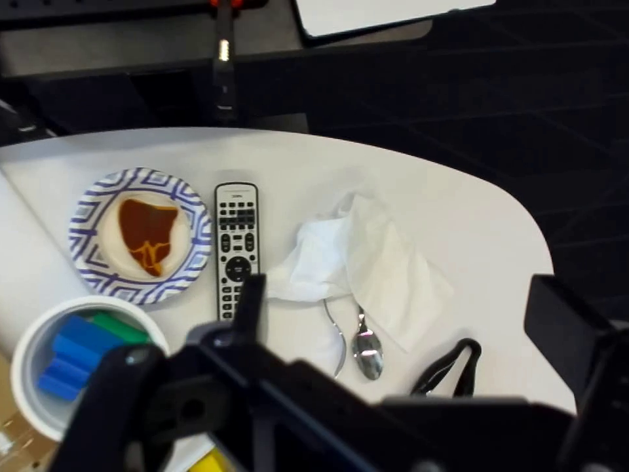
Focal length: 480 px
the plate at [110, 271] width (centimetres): 15.1
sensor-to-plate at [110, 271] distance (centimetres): 54.1
